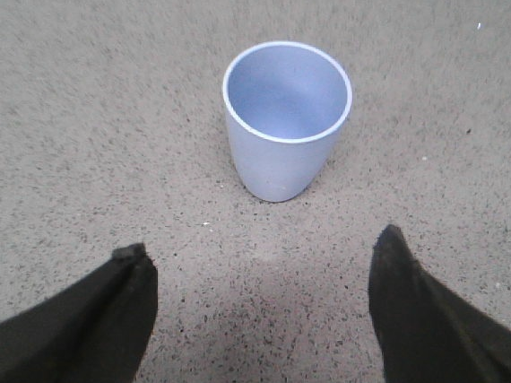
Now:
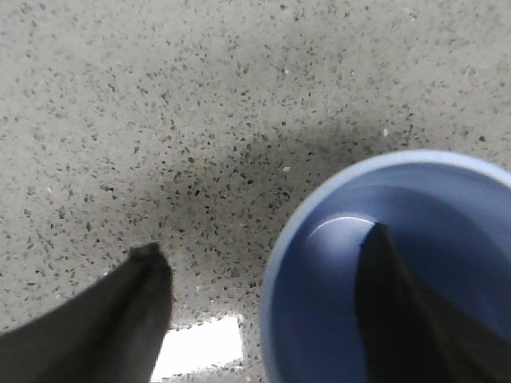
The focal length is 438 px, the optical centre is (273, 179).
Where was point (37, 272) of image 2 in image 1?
[91, 170]
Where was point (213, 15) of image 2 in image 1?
[207, 58]
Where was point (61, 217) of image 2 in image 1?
[110, 143]
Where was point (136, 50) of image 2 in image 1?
[164, 70]
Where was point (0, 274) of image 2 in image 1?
[68, 170]
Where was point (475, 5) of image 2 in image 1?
[343, 62]
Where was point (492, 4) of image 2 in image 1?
[352, 62]
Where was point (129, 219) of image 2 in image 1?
[150, 146]
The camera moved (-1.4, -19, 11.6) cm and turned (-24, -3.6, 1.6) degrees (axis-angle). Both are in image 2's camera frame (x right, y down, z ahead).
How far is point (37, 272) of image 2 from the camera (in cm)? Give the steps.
Same point in image 1: (91, 170)
Lens distortion: small
Without the rotation = (91, 170) rotated by (24, 3.6, -1.6) degrees = (104, -19)
Shift in y = -19 - 272 = -291 px
Pixels from centre = -19 - 179 = -198 px
Depth = (focal length * move down - pixels from centre * move ahead) / shift = (438 * (-19) - (-198) * 11.6) / (-291) = (-8322 - (-2296.8)) / (-291) = -6025.2 / (-291) = 20.7 cm
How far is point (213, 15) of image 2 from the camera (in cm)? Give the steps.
Same point in image 1: (207, 58)
Lens distortion: small
Without the rotation = (207, 58) rotated by (24, 3.6, -1.6) degrees = (216, -177)
Shift in y = -177 - 15 = -192 px
Pixels from centre = -177 - 179 = -356 px
Depth = (focal length * move down - pixels from centre * move ahead) / shift = (438 * (-19) - (-356) * 11.6) / (-192) = (-8322 - (-4129.6)) / (-192) = -4192.4 / (-192) = 21.8 cm
